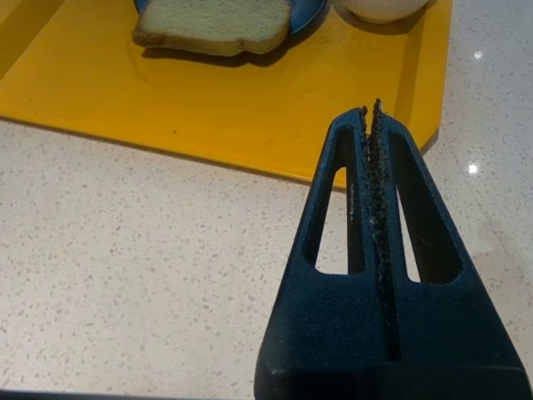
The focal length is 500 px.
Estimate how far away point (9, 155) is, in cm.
40.6
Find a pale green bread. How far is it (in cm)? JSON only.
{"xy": [214, 16], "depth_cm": 46.3}
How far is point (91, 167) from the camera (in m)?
0.403
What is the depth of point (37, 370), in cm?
31.7
